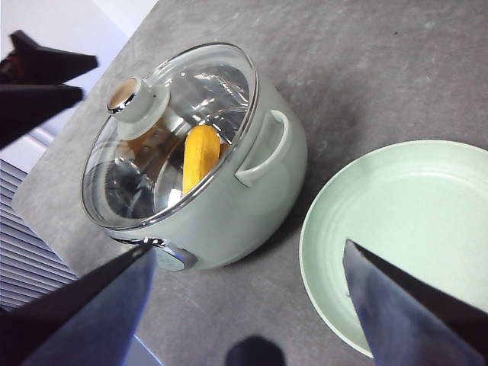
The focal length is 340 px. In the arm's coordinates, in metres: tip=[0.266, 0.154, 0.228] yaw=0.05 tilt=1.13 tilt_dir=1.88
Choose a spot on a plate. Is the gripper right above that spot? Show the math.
Plate: at (404, 221)
Spot straight below the gripper: (372, 364)
Offset right in the picture ≈ 0.058 m
Offset up in the picture ≈ 0.112 m
Picture right, in the arm's axes = (cos(yaw), sin(yaw)) = (cos(0.05), sin(0.05)) = (0.999, 0.050)
Picture up, in the arm's axes = (-sin(yaw), cos(yaw)) = (-0.050, 0.999)
Move = offset right × picture right + offset up × picture up = 0.058 × (0.999, 0.050) + 0.112 × (-0.050, 0.999) = (0.052, 0.115) m
Goal = tip + move = (0.266, 0.154) + (0.052, 0.115) = (0.318, 0.269) m
Distance to move = √(0.052² + 0.115²) = 0.126 m
Lined up (within 0.02 m)? 0.126 ≥ 0.02, so no
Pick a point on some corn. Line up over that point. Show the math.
Corn: at (200, 156)
Spot straight below the gripper: (372, 364)
Offset right in the picture ≈ -0.130 m
Offset up in the picture ≈ 0.212 m
Picture right, in the arm's axes = (cos(yaw), sin(yaw)) = (cos(0.05), sin(0.05)) = (0.999, 0.050)
Picture up, in the arm's axes = (-sin(yaw), cos(yaw)) = (-0.050, 0.999)
Move = offset right × picture right + offset up × picture up = -0.130 × (0.999, 0.050) + 0.212 × (-0.050, 0.999) = (-0.140, 0.205) m
Goal = tip + move = (0.266, 0.154) + (-0.140, 0.205) = (0.126, 0.359) m
Distance to move = √((-0.140)² + 0.205²) = 0.248 m
Already lined up (within 0.02 m)? 0.248 ≥ 0.02, so no
